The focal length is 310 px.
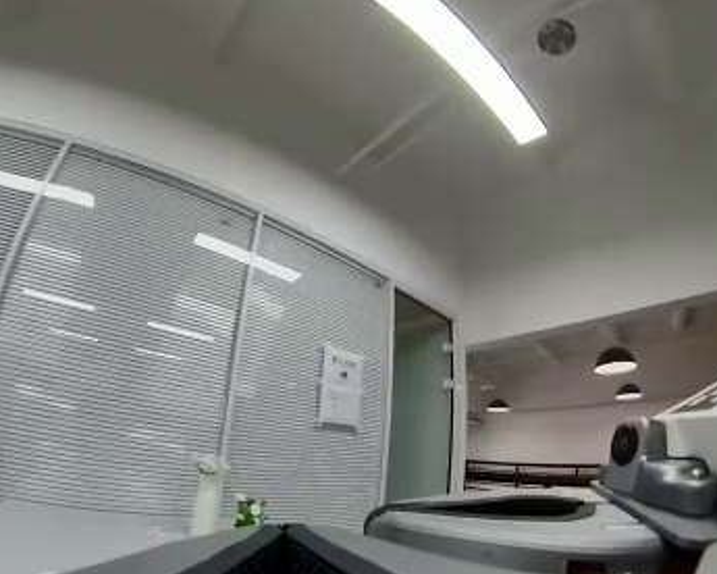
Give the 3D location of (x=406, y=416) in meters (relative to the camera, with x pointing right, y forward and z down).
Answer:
(0.501, 2.896, 1.228)

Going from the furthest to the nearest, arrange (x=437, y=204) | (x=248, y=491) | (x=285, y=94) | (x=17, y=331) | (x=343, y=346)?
(x=437, y=204) > (x=285, y=94) > (x=343, y=346) > (x=248, y=491) > (x=17, y=331)

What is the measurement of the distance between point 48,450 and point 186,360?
710 mm

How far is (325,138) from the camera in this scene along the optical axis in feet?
8.635

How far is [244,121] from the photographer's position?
6.824 feet

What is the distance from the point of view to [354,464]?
1.726 meters

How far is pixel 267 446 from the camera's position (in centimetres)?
137.4

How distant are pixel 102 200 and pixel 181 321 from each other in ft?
2.410

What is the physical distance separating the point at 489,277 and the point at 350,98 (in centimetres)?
208.9

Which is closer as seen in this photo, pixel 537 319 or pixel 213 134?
pixel 213 134

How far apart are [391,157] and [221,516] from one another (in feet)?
9.152

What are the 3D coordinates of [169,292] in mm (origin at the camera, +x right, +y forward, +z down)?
(-877, 1311, -8)

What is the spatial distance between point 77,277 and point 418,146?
9.272ft

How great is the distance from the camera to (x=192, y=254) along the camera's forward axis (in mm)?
1470

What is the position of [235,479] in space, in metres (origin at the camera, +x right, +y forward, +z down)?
(-0.548, 1.193, 0.891)

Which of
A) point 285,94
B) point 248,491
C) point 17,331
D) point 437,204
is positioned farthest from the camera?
point 437,204

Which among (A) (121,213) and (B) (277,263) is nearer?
(A) (121,213)

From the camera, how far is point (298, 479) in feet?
4.677

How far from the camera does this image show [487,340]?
117.56 inches

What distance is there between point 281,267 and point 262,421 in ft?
2.974

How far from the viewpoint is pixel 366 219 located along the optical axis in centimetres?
263.1

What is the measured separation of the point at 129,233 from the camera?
1271 millimetres
